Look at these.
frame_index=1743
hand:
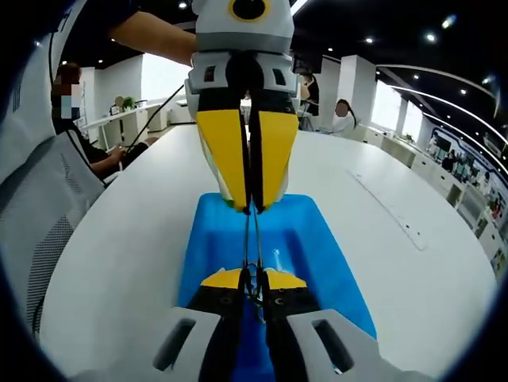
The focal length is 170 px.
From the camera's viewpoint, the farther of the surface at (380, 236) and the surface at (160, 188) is the surface at (160, 188).
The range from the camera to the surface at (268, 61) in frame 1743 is 100 mm.
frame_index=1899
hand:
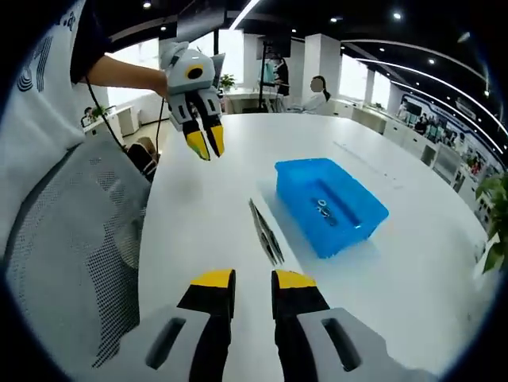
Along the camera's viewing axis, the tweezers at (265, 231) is 235 mm out.
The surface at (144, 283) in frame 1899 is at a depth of 152 mm.
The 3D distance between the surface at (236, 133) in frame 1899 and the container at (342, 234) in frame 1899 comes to 504 mm.
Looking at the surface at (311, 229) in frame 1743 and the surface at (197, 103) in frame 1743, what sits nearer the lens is the surface at (197, 103) in frame 1743.
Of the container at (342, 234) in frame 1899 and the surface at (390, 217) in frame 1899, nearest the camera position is the container at (342, 234) in frame 1899.
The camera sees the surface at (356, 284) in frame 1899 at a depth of 163 mm.
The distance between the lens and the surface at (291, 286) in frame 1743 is 82 mm.
